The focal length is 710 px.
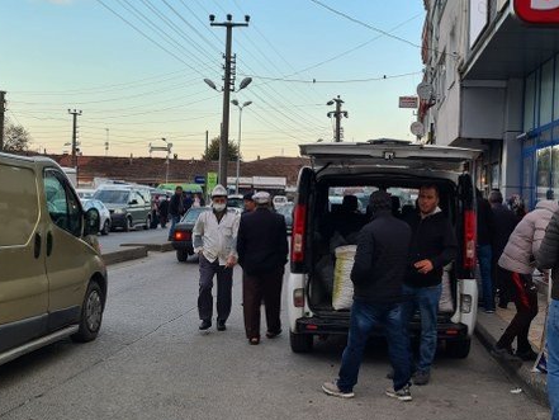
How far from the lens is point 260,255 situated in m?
8.26

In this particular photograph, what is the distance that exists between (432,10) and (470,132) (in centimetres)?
1782

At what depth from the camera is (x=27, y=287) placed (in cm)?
679

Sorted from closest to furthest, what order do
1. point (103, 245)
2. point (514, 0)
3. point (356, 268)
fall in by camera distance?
point (356, 268) < point (514, 0) < point (103, 245)

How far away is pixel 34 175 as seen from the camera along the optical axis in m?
7.19

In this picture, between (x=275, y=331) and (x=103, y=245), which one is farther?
(x=103, y=245)

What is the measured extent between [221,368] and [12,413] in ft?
6.63

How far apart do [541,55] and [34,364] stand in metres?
11.2

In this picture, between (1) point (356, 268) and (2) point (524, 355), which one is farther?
(2) point (524, 355)

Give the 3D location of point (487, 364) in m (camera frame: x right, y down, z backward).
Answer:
(2.24, 1.67, -7.50)

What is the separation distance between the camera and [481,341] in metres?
8.71

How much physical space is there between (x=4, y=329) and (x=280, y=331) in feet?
11.5

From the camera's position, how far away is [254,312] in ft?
27.3

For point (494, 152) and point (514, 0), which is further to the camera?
point (494, 152)

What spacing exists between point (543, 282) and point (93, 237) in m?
7.61

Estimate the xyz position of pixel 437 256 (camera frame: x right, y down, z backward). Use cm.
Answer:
(141, 42, -626)

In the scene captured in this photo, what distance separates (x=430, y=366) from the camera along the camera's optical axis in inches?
265

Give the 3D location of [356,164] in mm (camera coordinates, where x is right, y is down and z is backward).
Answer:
(831, -488, -7600)

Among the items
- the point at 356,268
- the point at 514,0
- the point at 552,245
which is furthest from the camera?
the point at 514,0

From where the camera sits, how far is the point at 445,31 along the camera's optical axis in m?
25.6

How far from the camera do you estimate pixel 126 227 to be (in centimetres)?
3148

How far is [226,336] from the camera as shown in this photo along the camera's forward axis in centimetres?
880

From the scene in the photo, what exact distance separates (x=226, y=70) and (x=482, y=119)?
20689 millimetres
